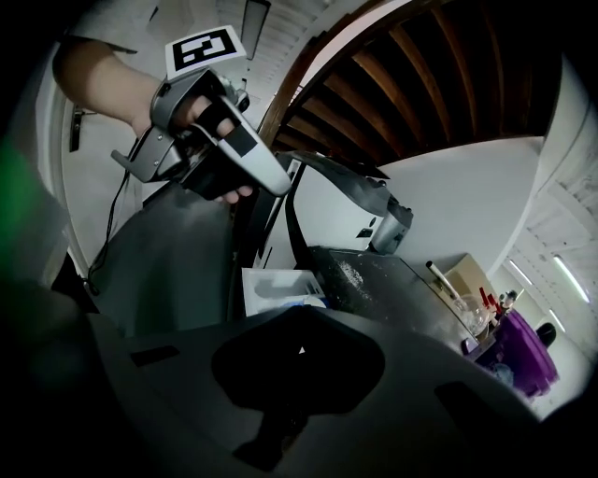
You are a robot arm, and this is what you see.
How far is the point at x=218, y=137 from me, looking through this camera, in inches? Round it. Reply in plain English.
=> From where the picture was taken, the point at x=218, y=137 is about 4 in away.
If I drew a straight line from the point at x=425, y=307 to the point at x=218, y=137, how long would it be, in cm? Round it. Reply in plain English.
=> Measured point to point, the point at x=425, y=307 and the point at x=218, y=137 are 55 cm apart.
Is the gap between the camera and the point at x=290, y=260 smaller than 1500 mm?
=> yes
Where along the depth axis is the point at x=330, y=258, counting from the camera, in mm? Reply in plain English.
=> The distance between the lens and the point at x=330, y=258 is 315 mm.
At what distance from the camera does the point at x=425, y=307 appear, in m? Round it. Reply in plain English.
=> Seen from the camera, the point at x=425, y=307 lies at a depth of 0.30 m.
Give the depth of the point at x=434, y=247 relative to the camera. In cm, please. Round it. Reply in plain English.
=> From the viewpoint of this photo, the point at x=434, y=247 is 106 cm away.
